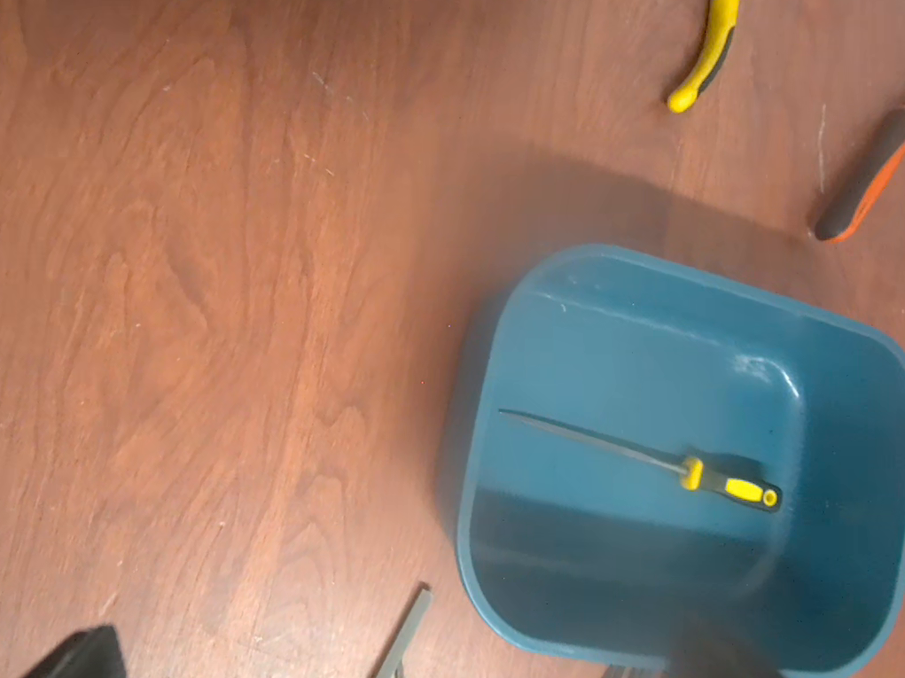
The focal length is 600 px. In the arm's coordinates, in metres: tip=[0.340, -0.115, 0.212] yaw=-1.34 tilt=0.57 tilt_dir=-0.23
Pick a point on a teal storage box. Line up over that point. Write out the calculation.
Teal storage box: at (623, 345)
Going straight down, the gripper lands at: (288, 433)
Offset right in the image: about 0.181 m
Offset up in the image: about 0.038 m
Image right, in the arm's axes = (cos(yaw), sin(yaw)) = (cos(-1.34), sin(-1.34)) = (0.229, -0.973)
Image up, in the arm's axes = (-sin(yaw), cos(yaw)) = (0.973, 0.229)
Move = offset right * image right + offset up * image up = 0.181 * (0.229, -0.973) + 0.038 * (0.973, 0.229) = (0.078, -0.167) m
New position = tip + move = (0.340, -0.115) + (0.078, -0.167) = (0.418, -0.282) m
Length of the move = sqrt(0.078^2 + (-0.167)^2) = 0.184 m
Lined up to begin with (within 0.02 m)? 0.184 >= 0.02, so no
